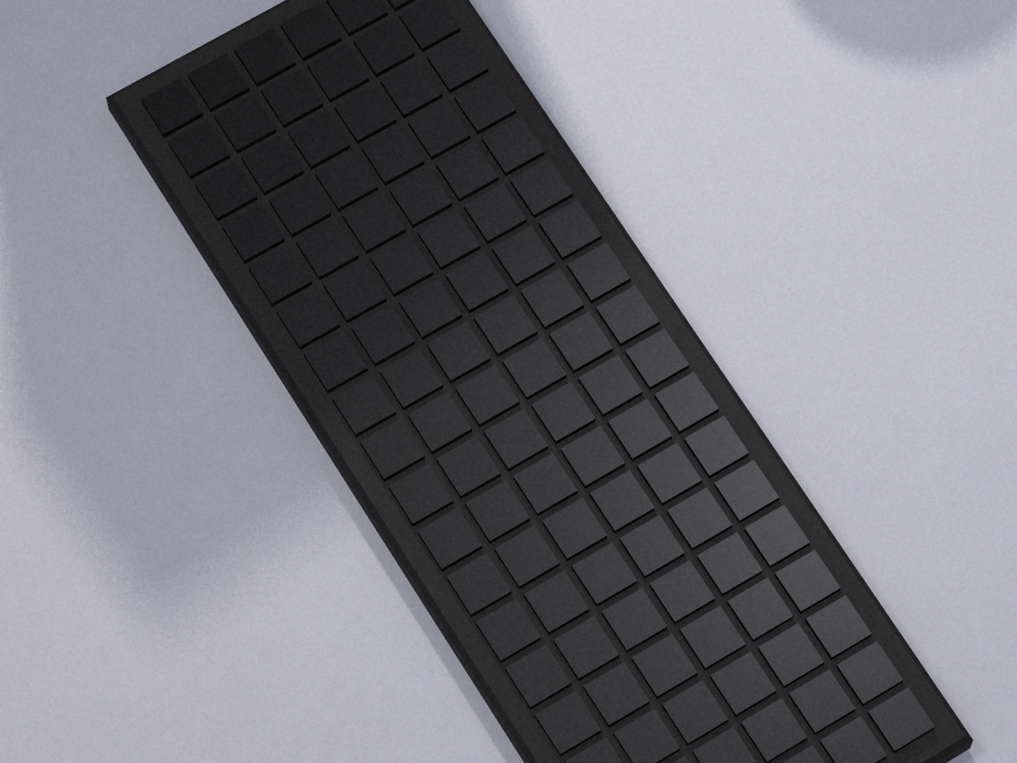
- How far does the camera sit from pixel (x=575, y=701)?
[1] 3.7 m
[2] 1.3 m
[3] 2.2 m
- [2]
- How far does pixel (x=538, y=130) lie from the point of view of this shot?
[1] 0.8 m
[2] 2.3 m
[3] 3.9 m
[4] 1.4 m
- [4]
- Range to the keyboard located at (x=521, y=398)?
[1] 1.4 m
[2] 1.0 m
- [1]
- Guess how far pixel (x=299, y=650) is from the lens.
[1] 4.9 m
[2] 1.3 m
[3] 2.6 m
[4] 9.5 m
- [2]
- Tell me how far into the scene pixel (x=804, y=346) sits, measured from the camera.
[1] 1.4 m
[2] 0.7 m
[3] 1.0 m
- [1]
- How far is pixel (x=299, y=650) from the keyboard located at (x=521, y=398) (m)?
- 0.1 m
- Is pixel (x=625, y=720) less than 2 m away from where the picture was taken?
[1] Yes
[2] No
- [1]
- Let me know the depth of pixel (x=780, y=735).
[1] 2.6 m
[2] 1.3 m
- [2]
